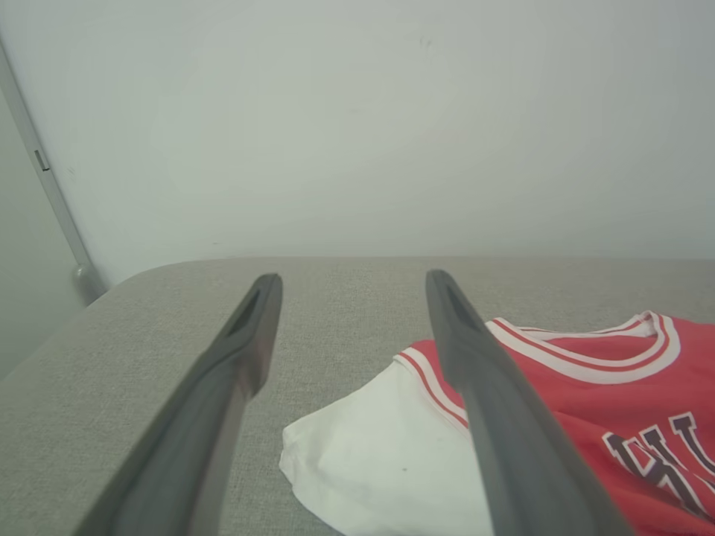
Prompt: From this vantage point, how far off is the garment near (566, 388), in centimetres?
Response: 24.4 centimetres

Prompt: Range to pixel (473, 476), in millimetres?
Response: 209 millimetres

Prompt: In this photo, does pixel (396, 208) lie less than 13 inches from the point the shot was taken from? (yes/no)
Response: No

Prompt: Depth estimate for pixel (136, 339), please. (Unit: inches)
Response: 13.5 inches

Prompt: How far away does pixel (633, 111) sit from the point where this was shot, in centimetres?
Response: 51.0 centimetres

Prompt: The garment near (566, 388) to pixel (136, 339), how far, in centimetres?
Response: 36.3 centimetres

